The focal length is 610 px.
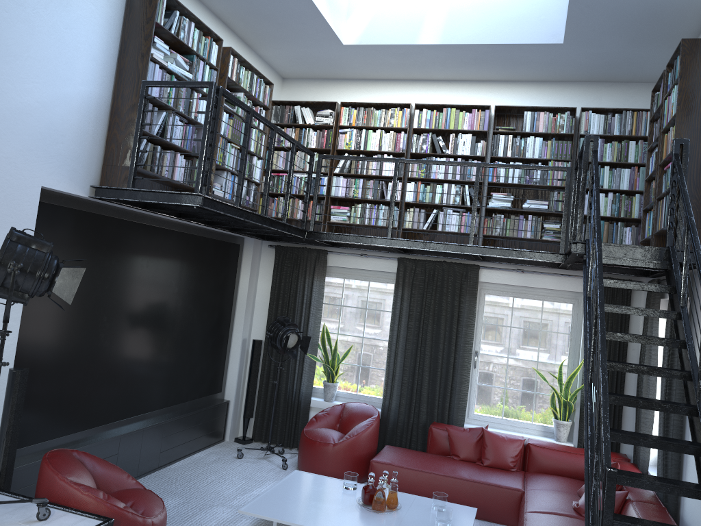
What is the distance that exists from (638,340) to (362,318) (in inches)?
153

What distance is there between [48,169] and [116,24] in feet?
4.36

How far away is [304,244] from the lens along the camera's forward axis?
747cm

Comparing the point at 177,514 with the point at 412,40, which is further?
the point at 412,40

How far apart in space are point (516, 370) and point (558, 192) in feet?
6.63

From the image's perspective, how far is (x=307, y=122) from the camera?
7336 millimetres

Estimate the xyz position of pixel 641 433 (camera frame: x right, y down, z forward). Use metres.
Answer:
(1.60, 1.08, 3.34)

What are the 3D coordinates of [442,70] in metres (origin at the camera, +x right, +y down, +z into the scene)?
(1.04, -1.91, 6.88)

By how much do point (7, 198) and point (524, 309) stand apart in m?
5.17

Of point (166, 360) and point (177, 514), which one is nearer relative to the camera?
point (177, 514)

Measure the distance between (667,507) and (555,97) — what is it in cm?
424

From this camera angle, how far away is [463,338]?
669cm

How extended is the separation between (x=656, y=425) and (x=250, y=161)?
4.88 m

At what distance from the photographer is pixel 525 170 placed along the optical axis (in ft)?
21.5

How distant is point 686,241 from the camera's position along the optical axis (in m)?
3.94

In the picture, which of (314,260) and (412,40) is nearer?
(412,40)

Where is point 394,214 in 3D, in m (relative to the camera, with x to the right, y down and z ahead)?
(0.50, -0.28, 6.92)

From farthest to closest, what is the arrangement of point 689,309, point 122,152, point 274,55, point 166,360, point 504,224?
point 274,55
point 504,224
point 166,360
point 689,309
point 122,152

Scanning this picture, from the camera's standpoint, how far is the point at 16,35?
386 cm

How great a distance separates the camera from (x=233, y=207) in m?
4.89

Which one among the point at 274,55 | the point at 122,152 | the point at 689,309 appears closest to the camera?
the point at 122,152

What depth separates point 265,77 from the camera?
21.8 feet

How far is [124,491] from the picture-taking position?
13.4 ft
